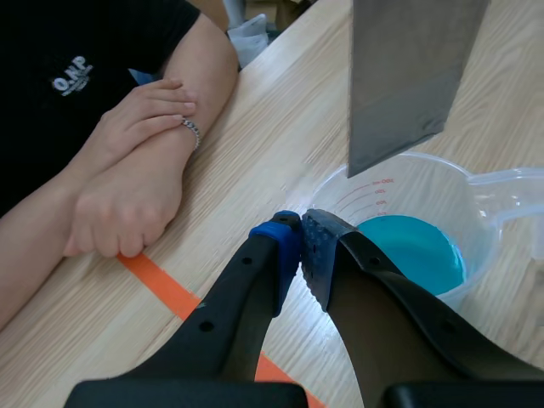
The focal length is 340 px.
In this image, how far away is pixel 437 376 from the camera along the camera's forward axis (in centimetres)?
6.1

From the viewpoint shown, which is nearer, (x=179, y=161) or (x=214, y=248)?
(x=214, y=248)

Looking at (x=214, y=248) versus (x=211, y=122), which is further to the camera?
(x=211, y=122)

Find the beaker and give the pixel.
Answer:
[408, 182]

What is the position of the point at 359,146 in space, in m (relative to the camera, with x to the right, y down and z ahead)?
(0.029, -0.022, 0.113)

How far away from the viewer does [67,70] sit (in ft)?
1.321

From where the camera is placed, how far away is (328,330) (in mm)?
227

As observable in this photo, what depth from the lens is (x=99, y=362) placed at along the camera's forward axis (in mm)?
265

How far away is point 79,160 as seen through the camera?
0.344 m

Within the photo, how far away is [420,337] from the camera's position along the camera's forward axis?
0.213ft

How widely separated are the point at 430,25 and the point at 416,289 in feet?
0.233

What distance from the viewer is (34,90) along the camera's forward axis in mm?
379

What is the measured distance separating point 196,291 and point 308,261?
0.185m

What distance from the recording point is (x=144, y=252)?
0.323 meters

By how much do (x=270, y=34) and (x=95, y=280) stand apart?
5.906 feet

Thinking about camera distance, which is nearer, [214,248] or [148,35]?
[214,248]

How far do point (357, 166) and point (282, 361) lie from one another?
0.158 m

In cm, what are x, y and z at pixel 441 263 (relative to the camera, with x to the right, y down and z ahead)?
(10.2, 3.2, 20.3)
